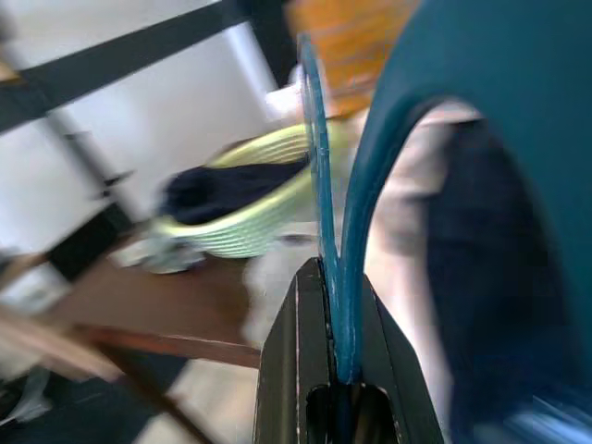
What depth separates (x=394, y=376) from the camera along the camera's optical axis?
2.69 inches

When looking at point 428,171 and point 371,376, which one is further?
point 428,171

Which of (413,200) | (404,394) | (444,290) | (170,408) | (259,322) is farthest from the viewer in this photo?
(170,408)

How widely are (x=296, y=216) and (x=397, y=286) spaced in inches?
7.93

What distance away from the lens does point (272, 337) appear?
0.08m

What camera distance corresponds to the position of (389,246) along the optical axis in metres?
0.25

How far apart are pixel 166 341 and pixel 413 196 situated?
35.7 centimetres

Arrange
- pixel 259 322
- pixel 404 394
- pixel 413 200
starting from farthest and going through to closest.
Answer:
pixel 259 322
pixel 413 200
pixel 404 394

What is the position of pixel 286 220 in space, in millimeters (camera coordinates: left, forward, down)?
(11, 416, 4)

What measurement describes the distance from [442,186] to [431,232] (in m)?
0.04

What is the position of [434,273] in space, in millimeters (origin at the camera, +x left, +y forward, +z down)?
(-82, 219, 33)

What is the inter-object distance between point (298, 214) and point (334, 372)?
0.35 m

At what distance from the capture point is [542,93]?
4.3 centimetres

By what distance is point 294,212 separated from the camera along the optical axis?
41.5 centimetres

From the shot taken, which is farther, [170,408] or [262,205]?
[170,408]

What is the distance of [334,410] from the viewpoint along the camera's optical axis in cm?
6.8

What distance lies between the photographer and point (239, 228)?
39.9cm

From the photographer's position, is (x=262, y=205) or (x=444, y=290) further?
(x=262, y=205)

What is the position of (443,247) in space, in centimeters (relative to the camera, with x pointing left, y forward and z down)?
(-8.9, 22.3, 1.8)

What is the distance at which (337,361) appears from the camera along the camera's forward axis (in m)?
0.07

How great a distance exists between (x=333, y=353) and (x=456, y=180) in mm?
203

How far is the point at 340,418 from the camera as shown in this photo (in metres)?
0.07
